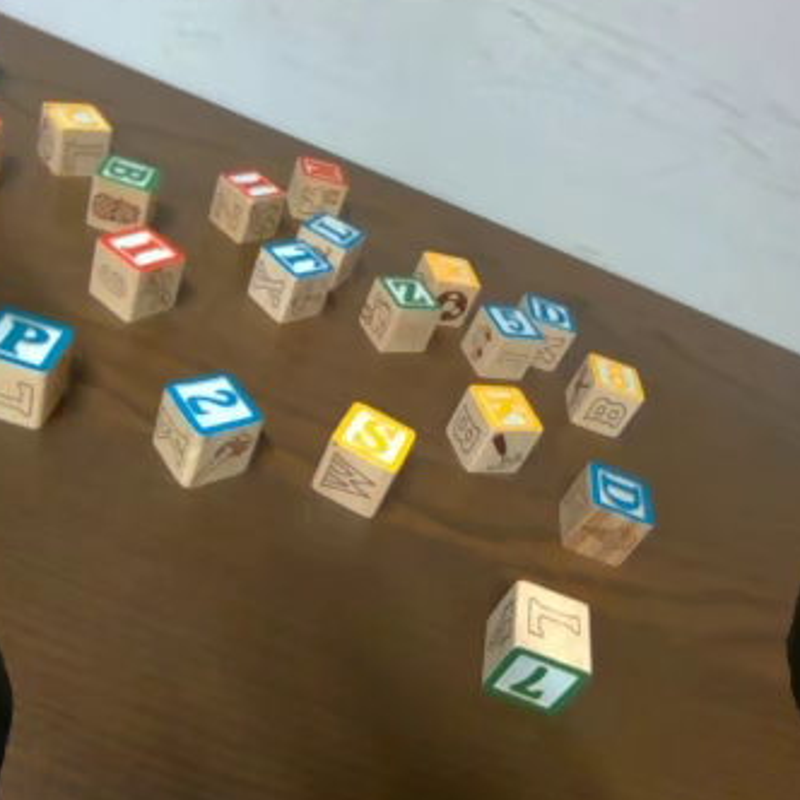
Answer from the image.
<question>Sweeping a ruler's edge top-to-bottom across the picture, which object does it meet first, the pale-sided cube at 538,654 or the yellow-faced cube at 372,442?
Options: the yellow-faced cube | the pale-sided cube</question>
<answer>the yellow-faced cube</answer>
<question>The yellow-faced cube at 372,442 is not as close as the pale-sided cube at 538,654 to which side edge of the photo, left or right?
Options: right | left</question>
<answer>right</answer>
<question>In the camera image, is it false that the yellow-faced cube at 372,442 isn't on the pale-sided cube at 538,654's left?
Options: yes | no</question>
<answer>yes</answer>
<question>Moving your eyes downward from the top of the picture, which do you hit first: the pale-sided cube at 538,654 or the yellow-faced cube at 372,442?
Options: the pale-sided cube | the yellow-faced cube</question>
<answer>the yellow-faced cube</answer>
